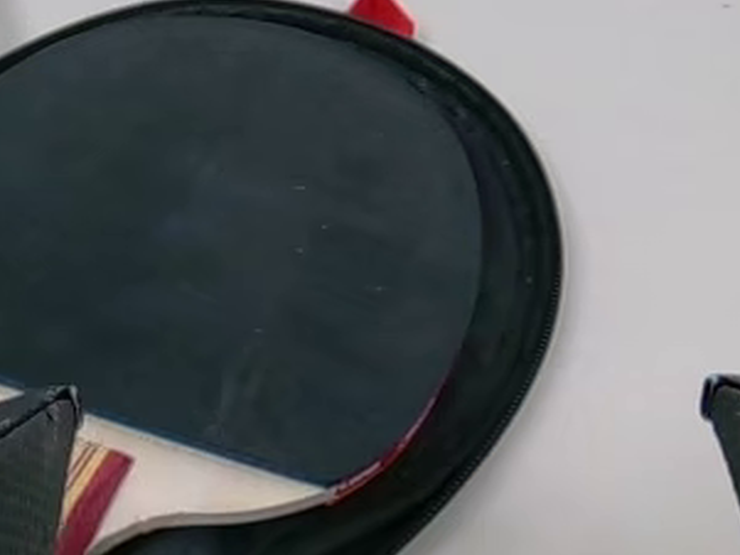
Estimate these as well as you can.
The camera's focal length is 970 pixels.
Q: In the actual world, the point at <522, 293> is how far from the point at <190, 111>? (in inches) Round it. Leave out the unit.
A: 4
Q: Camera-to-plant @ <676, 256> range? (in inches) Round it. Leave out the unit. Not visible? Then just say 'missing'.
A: missing
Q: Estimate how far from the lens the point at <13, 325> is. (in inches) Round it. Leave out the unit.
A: 9
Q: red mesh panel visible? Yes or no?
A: no
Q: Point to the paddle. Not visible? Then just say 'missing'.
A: <173, 239>
